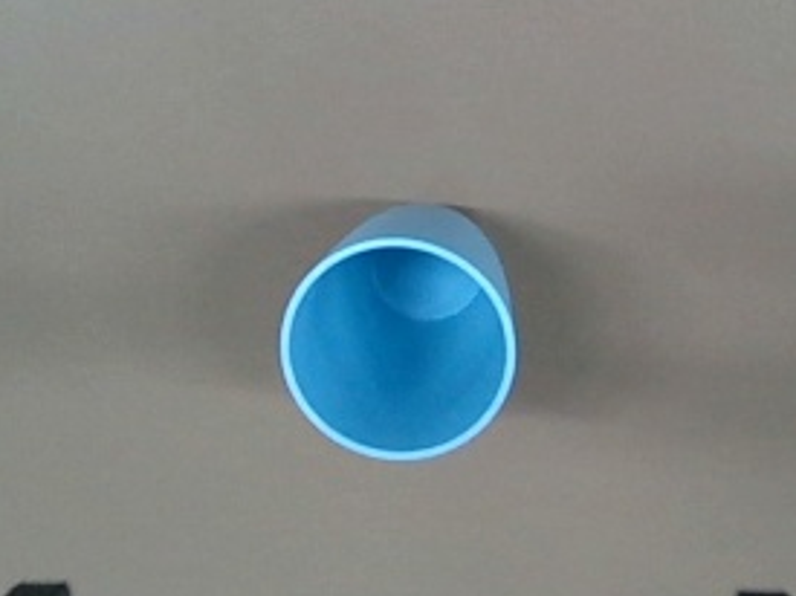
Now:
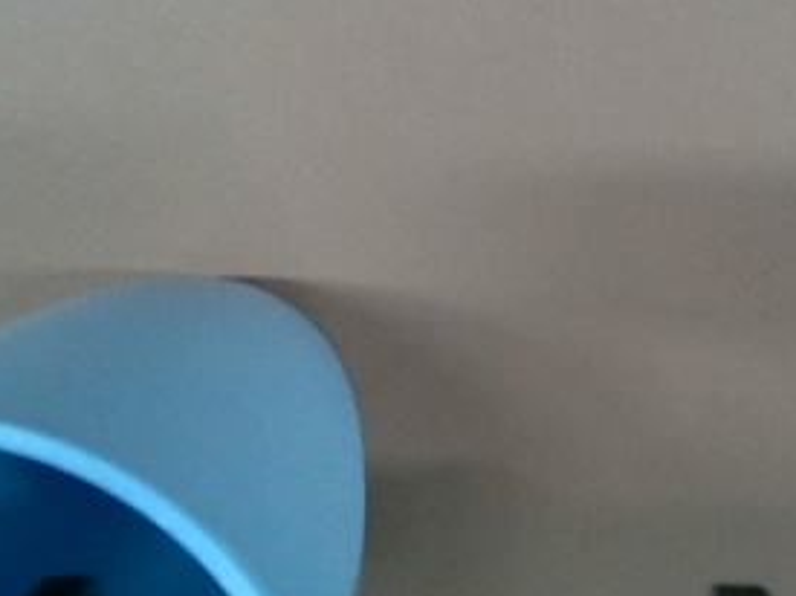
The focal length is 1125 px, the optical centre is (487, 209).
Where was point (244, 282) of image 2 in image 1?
[445, 206]
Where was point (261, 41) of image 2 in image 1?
[460, 97]
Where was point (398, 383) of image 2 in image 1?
[513, 255]
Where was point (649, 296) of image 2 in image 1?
[631, 219]
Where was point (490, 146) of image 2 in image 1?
[561, 148]
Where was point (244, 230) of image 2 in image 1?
[446, 182]
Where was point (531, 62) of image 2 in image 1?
[581, 111]
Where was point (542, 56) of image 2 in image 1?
[587, 108]
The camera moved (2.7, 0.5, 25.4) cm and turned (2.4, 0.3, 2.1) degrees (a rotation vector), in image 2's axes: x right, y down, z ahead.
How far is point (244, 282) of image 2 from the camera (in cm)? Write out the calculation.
Same point in image 1: (445, 206)
Lens distortion: small
Without the rotation = (445, 206) rotated by (-2.4, -0.3, -2.1) degrees = (440, 255)
Parallax in x = 440 − 244 = 196 px
Pixels from centre = 440 − 487 = -47 px
Depth = (focal length × move right − pixels from centre × move ahead) ÷ parallax = (1125 × 2.7 − (-47) × 25.4) ÷ 196 = (3037.5 − (-1193.8)) ÷ 196 = 4231.3 ÷ 196 = 21.6 cm
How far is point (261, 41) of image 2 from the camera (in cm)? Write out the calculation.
Same point in image 1: (460, 97)
Lens distortion: small
Without the rotation = (460, 97) rotated by (-2.4, -0.3, -2.1) degrees = (451, 146)
Parallax in x = 451 − 261 = 190 px
Pixels from centre = 451 − 487 = -36 px
Depth = (focal length × move right − pixels from centre × move ahead) ÷ parallax = (1125 × 2.7 − (-36) × 25.4) ÷ 190 = (3037.5 − (-914.4)) ÷ 190 = 3951.9 ÷ 190 = 20.8 cm
